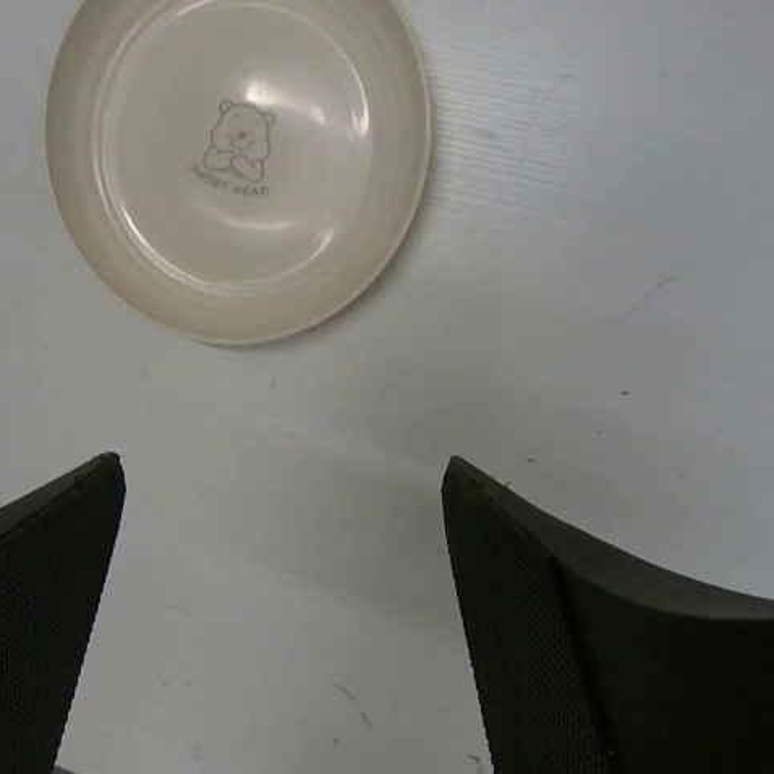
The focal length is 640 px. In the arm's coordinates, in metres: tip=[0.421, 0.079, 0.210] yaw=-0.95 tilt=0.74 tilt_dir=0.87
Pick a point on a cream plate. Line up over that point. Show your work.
Cream plate: pixel (237, 144)
Spot straight below the gripper: (378, 366)
Offset right in the image ≈ -0.076 m
Offset up in the image ≈ 0.113 m
Image right, in the arm's axes = (cos(yaw), sin(yaw)) = (cos(-0.95), sin(-0.95)) = (0.582, -0.813)
Image up, in the arm's axes = (-sin(yaw), cos(yaw)) = (0.813, 0.582)
Move = offset right × image right + offset up × image up = -0.076 × (0.582, -0.813) + 0.113 × (0.813, 0.582) = (0.048, 0.128) m
Target = tip + move = (0.421, 0.079) + (0.048, 0.128) = (0.469, 0.207) m
Length of the move = √(0.048² + 0.128²) = 0.137 m
Lined up before moving (within 0.02 m)? 0.137 ≥ 0.02, so no
